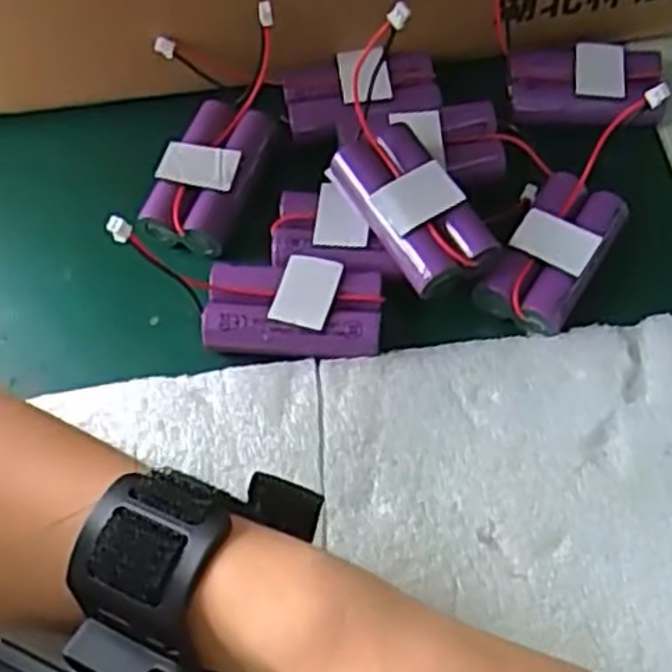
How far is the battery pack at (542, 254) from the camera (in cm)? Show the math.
Edges: (609, 191), (525, 330)
True span ~ 6.3 cm
Span in pixels = sqrt((609 - 525)**2 + (330 - 191)**2) = 162 px
Focal length ~ 840 px
Depth = focal length * true span / span in pixels = 840 * 6.3 / 162 = 32.7 cm
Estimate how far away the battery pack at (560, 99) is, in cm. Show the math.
Edges: (507, 73), (662, 79)
True span ~ 6.7 cm
Span in pixels = sqrt((662 - 507)**2 + (79 - 73)**2) = 155 px
Depth = focal length * true span / span in pixels = 840 * 6.7 / 155 = 36.3 cm
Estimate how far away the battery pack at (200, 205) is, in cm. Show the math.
Edges: (259, 110), (189, 249)
True span ~ 6.4 cm
Span in pixels = sqrt((259 - 189)**2 + (249 - 110)**2) = 156 px
Depth = focal length * true span / span in pixels = 840 * 6.4 / 156 = 34.5 cm
